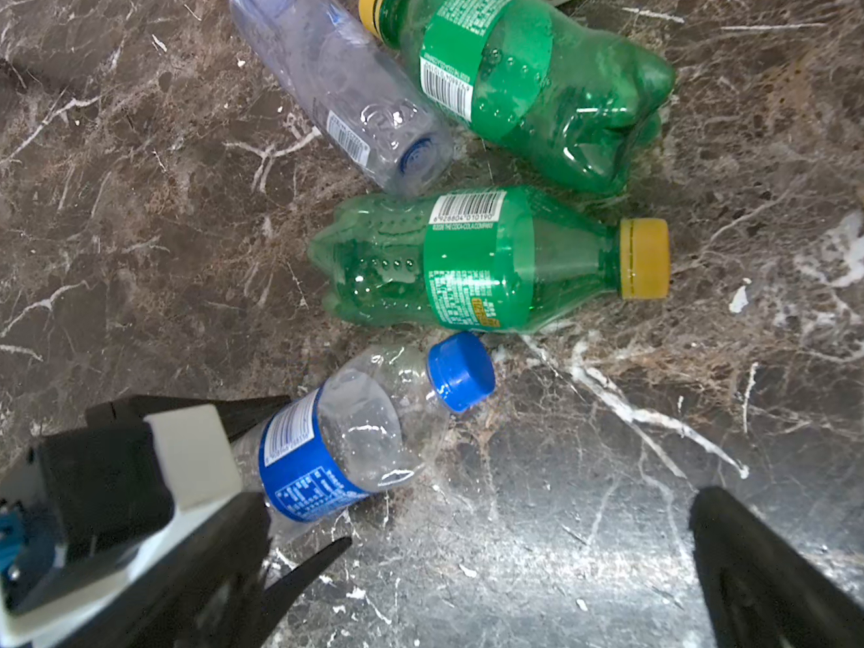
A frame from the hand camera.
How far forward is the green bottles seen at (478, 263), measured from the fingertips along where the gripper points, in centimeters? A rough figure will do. 9 centimeters
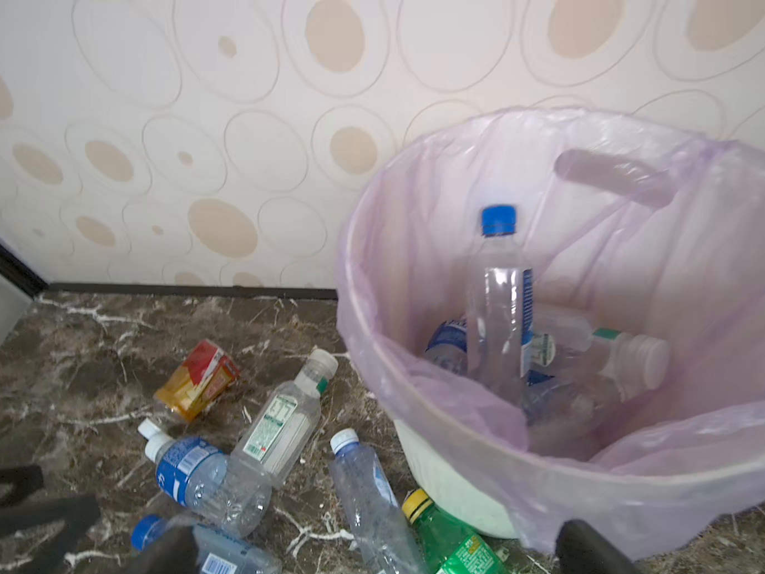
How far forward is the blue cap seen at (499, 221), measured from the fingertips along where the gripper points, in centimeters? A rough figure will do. 27 centimeters
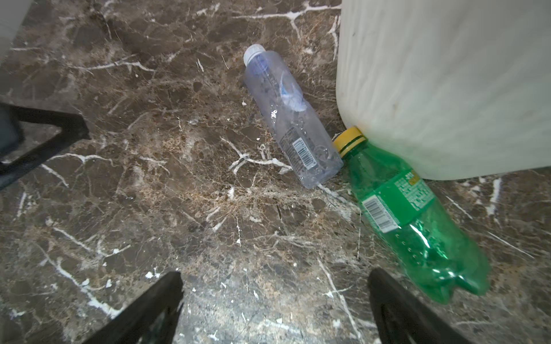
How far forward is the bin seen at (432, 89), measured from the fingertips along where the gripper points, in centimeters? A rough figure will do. 5 centimeters
